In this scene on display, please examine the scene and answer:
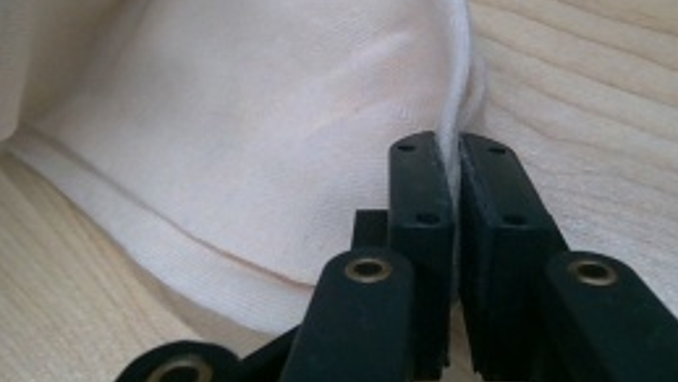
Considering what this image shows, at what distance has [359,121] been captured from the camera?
117 mm

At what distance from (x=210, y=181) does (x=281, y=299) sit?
1.23 inches

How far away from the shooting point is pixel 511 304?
7.3 centimetres

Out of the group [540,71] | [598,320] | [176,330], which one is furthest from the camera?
[540,71]

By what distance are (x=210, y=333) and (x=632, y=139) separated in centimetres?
9.2

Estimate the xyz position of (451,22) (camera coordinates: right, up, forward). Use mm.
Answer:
(24, 35, 116)

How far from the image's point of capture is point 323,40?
131 mm

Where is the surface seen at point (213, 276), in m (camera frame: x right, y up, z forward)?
(-0.022, -0.015, 0.105)

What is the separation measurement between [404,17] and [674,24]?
2.58 inches

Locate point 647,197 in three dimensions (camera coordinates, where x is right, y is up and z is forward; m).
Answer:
(0.063, -0.001, 0.109)

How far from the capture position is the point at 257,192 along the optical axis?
112mm

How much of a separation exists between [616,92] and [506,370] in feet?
0.251

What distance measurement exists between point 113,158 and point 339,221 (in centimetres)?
5.4

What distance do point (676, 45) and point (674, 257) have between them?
0.054 m

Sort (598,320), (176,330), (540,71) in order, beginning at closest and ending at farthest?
(598,320)
(176,330)
(540,71)

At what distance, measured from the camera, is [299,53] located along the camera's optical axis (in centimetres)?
13.2

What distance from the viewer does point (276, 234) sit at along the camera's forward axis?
0.105 metres

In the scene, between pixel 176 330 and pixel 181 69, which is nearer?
pixel 176 330

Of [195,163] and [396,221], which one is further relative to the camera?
[195,163]

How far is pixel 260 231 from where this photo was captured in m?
0.106

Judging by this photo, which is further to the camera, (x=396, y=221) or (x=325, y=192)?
(x=325, y=192)

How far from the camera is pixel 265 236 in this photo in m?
0.106

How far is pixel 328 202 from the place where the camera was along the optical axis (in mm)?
105
